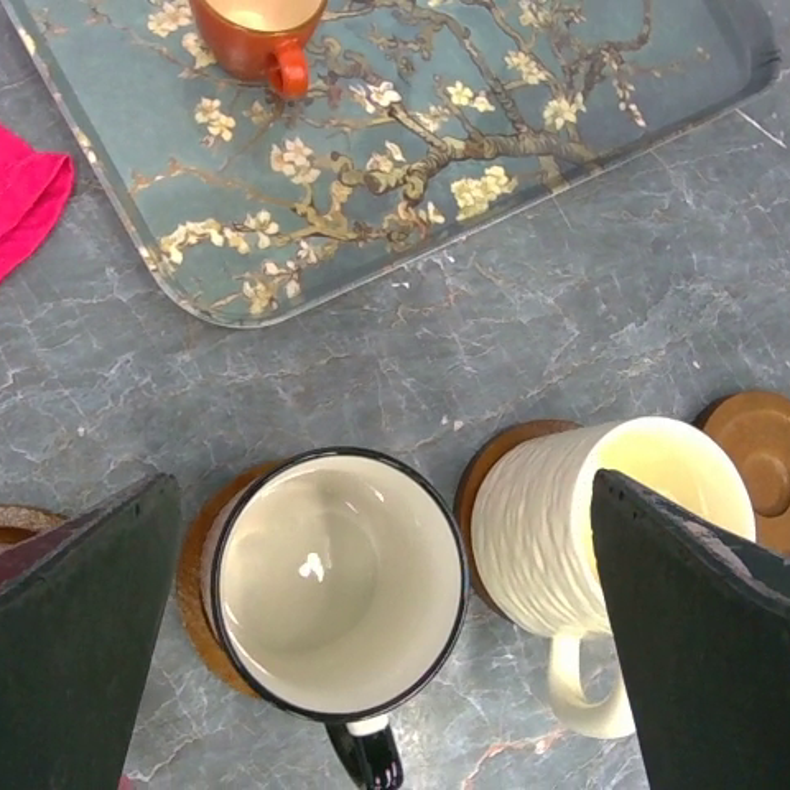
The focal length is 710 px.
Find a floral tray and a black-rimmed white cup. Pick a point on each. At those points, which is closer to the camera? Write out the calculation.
Floral tray: pixel (479, 99), depth ~ 40.7 cm
Black-rimmed white cup: pixel (334, 563), depth ~ 32.8 cm
Depths: 32.8 < 40.7
Closer to the camera: black-rimmed white cup
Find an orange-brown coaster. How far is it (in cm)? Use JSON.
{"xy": [494, 451], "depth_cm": 36.6}
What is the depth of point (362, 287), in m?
0.371
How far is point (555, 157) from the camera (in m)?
0.419
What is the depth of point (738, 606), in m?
0.086
